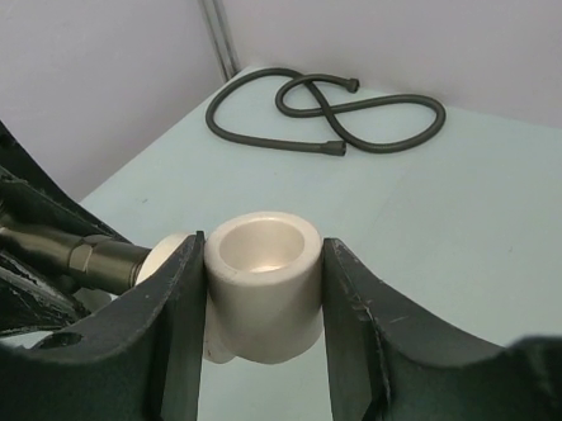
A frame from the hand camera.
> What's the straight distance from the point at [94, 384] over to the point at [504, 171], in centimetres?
65.6 cm
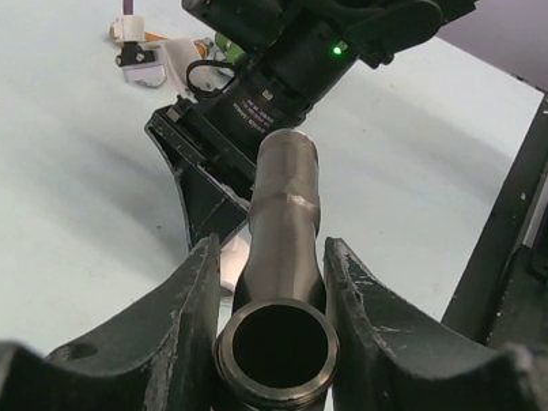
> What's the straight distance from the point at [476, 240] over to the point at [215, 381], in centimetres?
48.1 cm
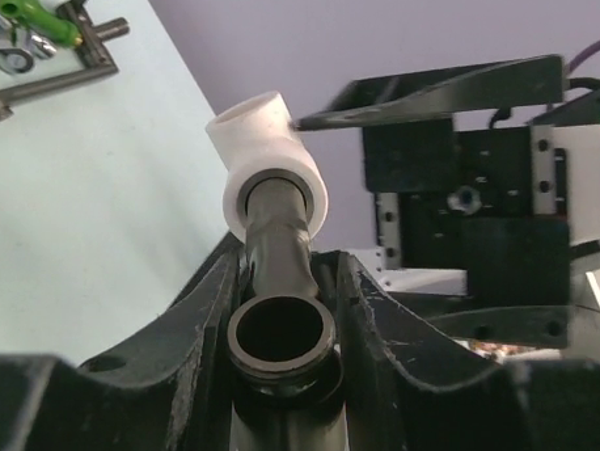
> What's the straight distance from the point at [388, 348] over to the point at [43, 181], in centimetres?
44.1 cm
